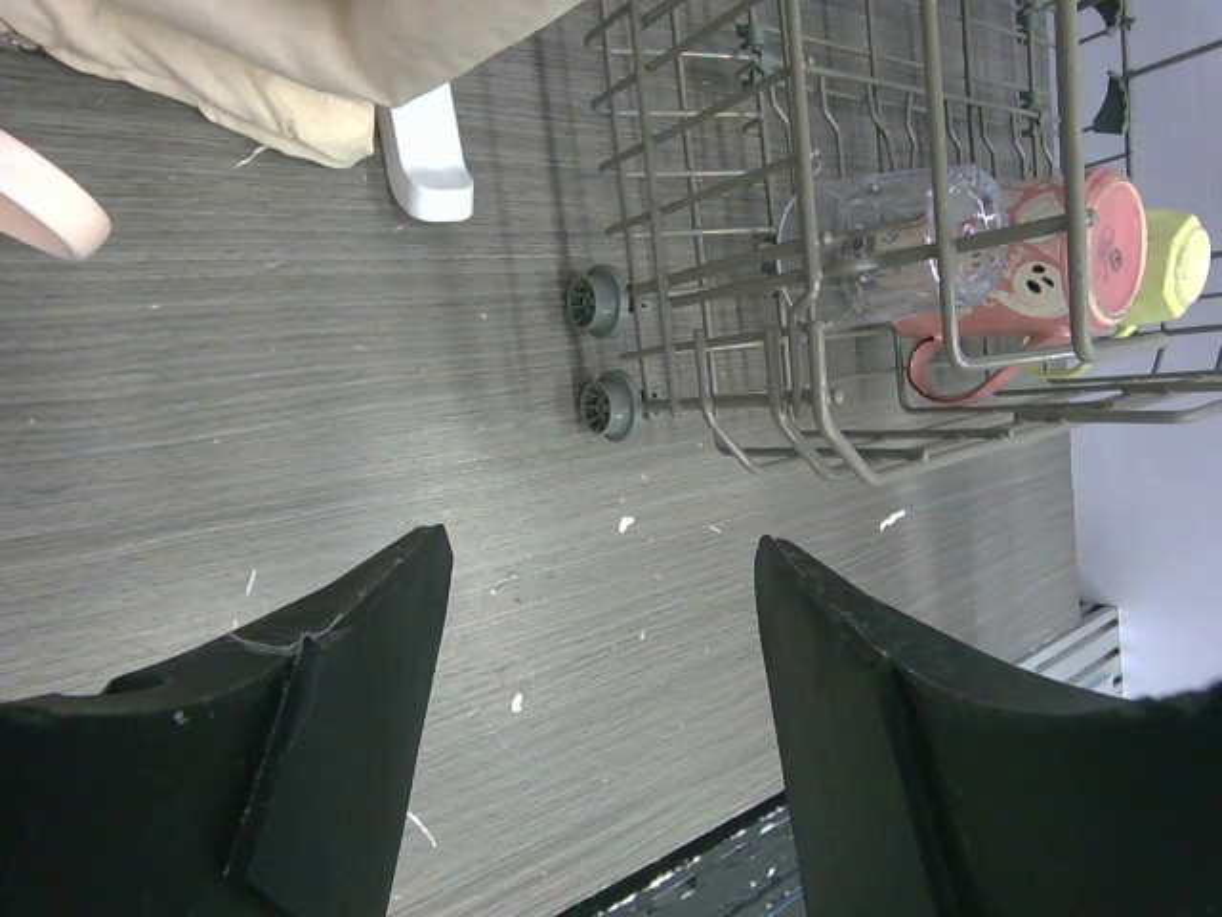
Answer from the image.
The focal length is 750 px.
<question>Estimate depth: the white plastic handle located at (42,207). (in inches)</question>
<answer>7.7 inches.</answer>
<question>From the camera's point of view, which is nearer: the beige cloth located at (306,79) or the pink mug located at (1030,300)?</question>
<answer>The beige cloth.</answer>
